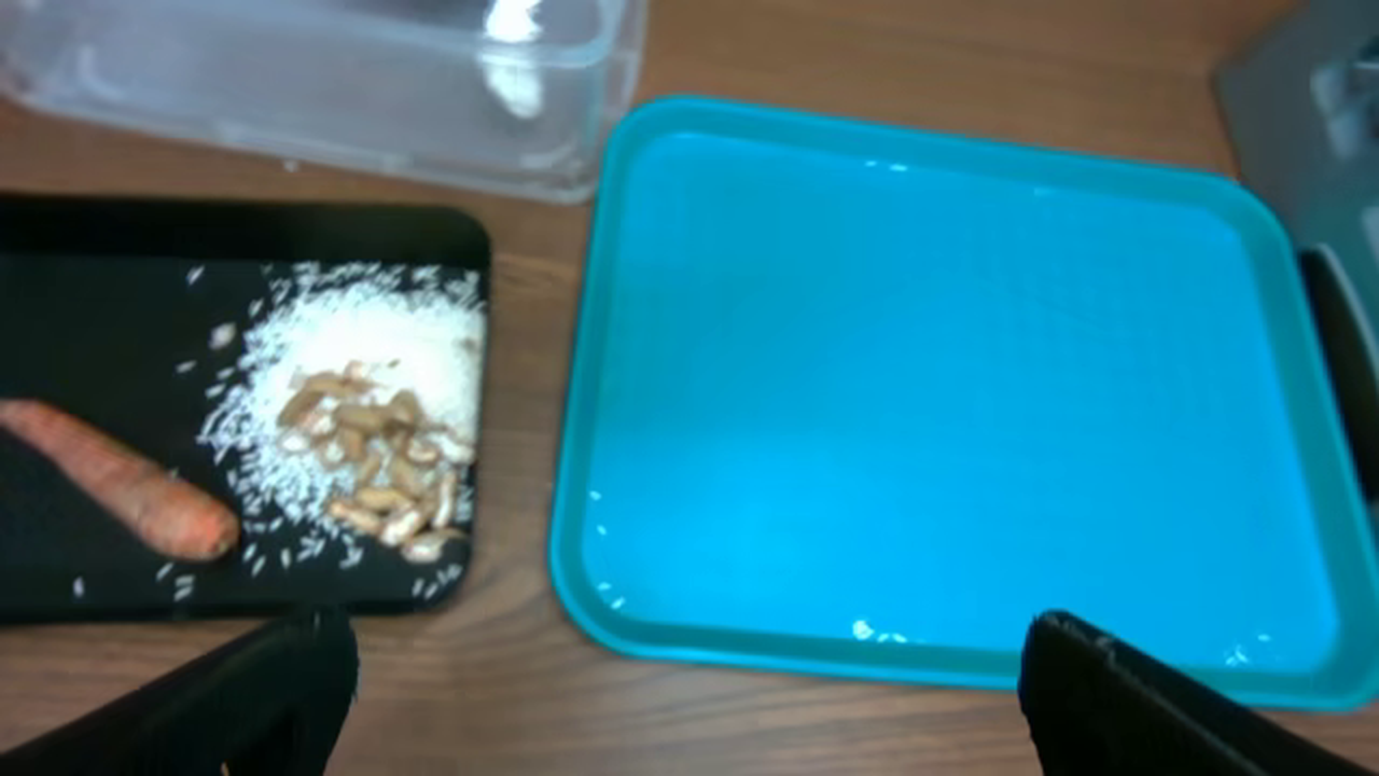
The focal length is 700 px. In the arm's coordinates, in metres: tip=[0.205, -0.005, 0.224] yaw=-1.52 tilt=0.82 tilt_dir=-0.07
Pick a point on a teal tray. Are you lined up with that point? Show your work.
Teal tray: pixel (951, 412)
Spot straight below the gripper: (623, 644)
Offset right in the image ≈ 0.168 m
Offset up in the image ≈ 0.116 m
Image right, in the arm's axes = (cos(yaw), sin(yaw)) = (cos(-1.52), sin(-1.52)) = (0.051, -0.999)
Image up, in the arm's axes = (-sin(yaw), cos(yaw)) = (0.999, 0.051)
Move = offset right × image right + offset up × image up = 0.168 × (0.051, -0.999) + 0.116 × (0.999, 0.051) = (0.124, -0.162) m
Target = tip + move = (0.205, -0.005) + (0.124, -0.162) = (0.329, -0.167) m
Distance to move = √(0.124² + (-0.162)²) = 0.204 m
Lined up (within 0.02 m)? 0.204 ≥ 0.02, so no
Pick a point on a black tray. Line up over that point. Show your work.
Black tray: pixel (108, 315)
Spot straight below the gripper: (623, 644)
Offset right in the image ≈ -0.252 m
Offset up in the image ≈ 0.144 m
Image right, in the arm's axes = (cos(yaw), sin(yaw)) = (cos(-1.52), sin(-1.52)) = (0.051, -0.999)
Image up, in the arm's axes = (-sin(yaw), cos(yaw)) = (0.999, 0.051)
Move = offset right × image right + offset up × image up = -0.252 × (0.051, -0.999) + 0.144 × (0.999, 0.051) = (0.131, 0.259) m
Target = tip + move = (0.205, -0.005) + (0.131, 0.259) = (0.336, 0.254) m
Distance to move = √(0.131² + 0.259²) = 0.290 m
Lined up already (within 0.02 m)? 0.290 ≥ 0.02, so no
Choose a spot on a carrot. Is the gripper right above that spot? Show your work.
Carrot: pixel (184, 524)
Spot straight below the gripper: (623, 644)
Offset right in the image ≈ -0.181 m
Offset up in the image ≈ 0.043 m
Image right, in the arm's axes = (cos(yaw), sin(yaw)) = (cos(-1.52), sin(-1.52)) = (0.051, -0.999)
Image up, in the arm's axes = (-sin(yaw), cos(yaw)) = (0.999, 0.051)
Move = offset right × image right + offset up × image up = -0.181 × (0.051, -0.999) + 0.043 × (0.999, 0.051) = (0.034, 0.183) m
Target = tip + move = (0.205, -0.005) + (0.034, 0.183) = (0.239, 0.178) m
Distance to move = √(0.034² + 0.183²) = 0.186 m
Lined up (within 0.02 m)? 0.186 ≥ 0.02, so no
